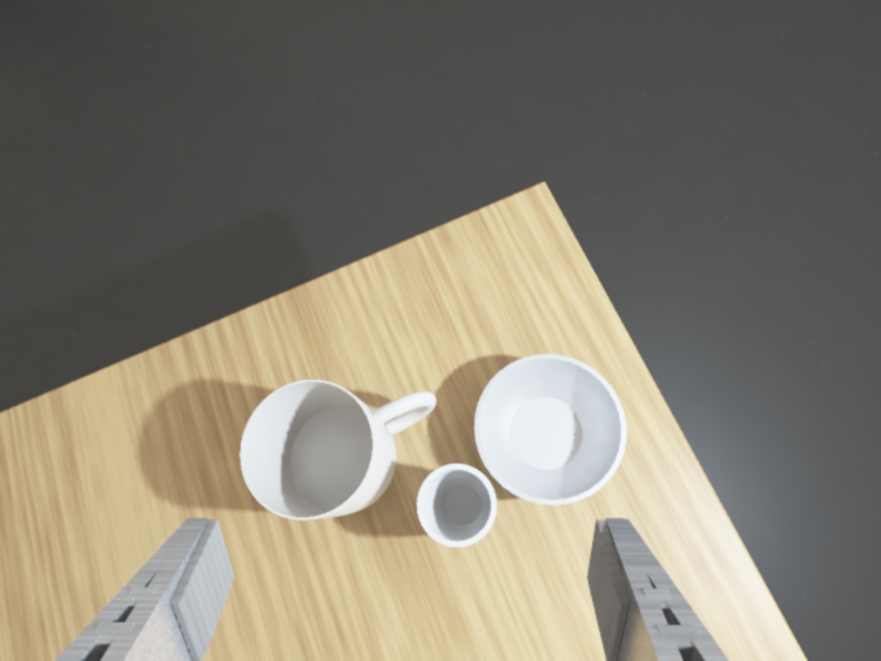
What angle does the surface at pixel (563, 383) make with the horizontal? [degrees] 52
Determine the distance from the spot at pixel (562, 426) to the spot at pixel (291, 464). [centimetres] 20.2
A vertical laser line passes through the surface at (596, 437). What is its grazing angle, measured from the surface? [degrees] 41
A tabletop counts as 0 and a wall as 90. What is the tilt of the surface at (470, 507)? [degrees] 0
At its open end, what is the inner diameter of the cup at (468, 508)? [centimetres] 4.2
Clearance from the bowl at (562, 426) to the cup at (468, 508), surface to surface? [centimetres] 0.5
